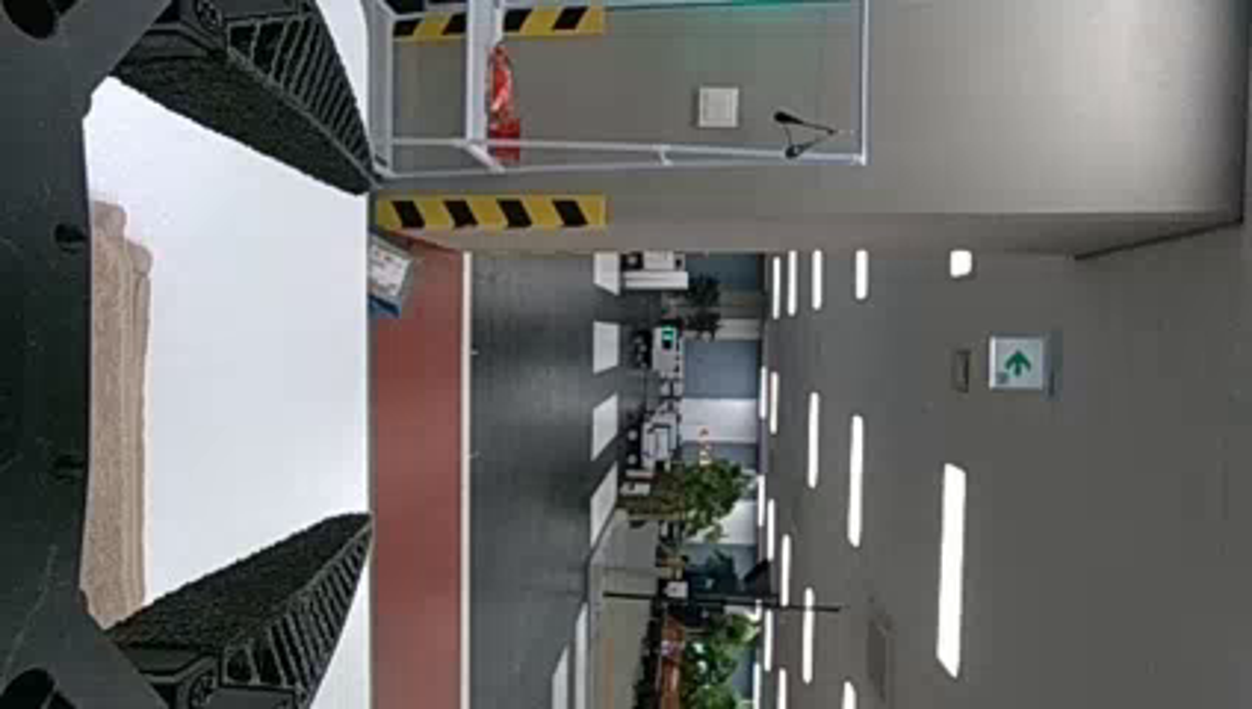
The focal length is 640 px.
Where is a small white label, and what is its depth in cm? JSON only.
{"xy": [1020, 353], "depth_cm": 282.8}
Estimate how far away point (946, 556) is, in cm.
393.3
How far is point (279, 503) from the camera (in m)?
0.485
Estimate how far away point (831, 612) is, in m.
7.200
